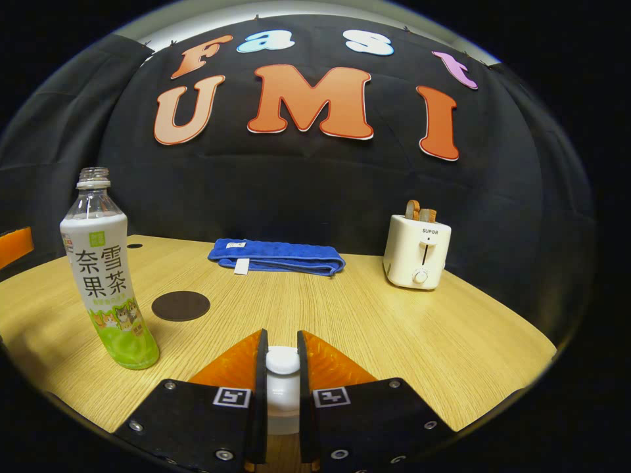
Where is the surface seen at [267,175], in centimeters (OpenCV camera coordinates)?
(-14.2, -21.3, 60.8)

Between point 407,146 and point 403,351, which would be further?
point 407,146

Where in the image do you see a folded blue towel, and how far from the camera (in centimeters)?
(275,256), 51.2 centimeters

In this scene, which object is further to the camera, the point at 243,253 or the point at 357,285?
the point at 243,253

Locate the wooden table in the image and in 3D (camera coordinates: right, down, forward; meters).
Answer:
(382, 328), at (0.108, 0.154, 0.279)

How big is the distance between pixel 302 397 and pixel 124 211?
2.829 feet

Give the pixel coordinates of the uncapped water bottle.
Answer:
[108, 282]

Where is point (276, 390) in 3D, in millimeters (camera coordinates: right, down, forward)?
(-15, 89, 79)

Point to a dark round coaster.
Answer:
(180, 305)

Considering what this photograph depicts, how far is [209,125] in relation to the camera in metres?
0.54

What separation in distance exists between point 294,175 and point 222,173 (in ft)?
0.76

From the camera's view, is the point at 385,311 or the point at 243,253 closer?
the point at 385,311

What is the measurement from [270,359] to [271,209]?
57.8 cm

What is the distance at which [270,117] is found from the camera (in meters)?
0.55

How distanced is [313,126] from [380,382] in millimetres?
668

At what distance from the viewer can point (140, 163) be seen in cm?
50.6

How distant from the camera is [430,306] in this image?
0.35m

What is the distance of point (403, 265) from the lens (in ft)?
1.44

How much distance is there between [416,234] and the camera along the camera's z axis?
1.364 feet

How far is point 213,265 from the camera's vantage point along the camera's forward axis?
0.47m

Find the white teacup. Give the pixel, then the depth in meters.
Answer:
[282,401], 0.072 meters

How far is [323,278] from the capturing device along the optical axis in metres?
0.47

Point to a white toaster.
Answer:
(417, 252)
